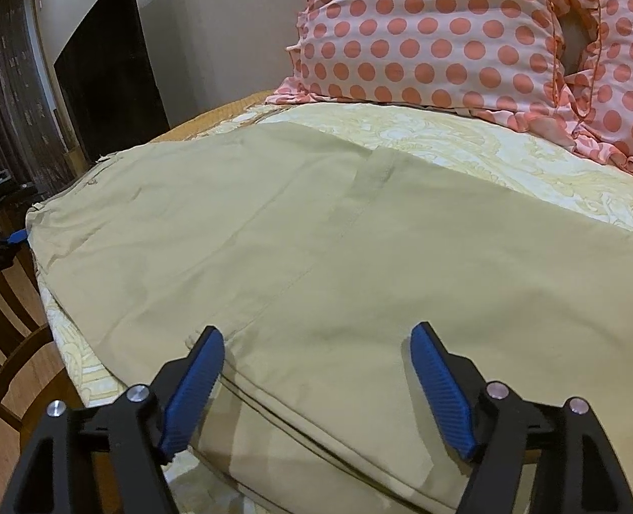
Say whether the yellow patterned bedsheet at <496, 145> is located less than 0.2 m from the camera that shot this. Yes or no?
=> No.
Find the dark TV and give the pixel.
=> <110, 69>
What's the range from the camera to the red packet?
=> I can't see the red packet here.
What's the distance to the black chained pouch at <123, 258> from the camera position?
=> I'd need a view that shows the black chained pouch, and this one doesn't.
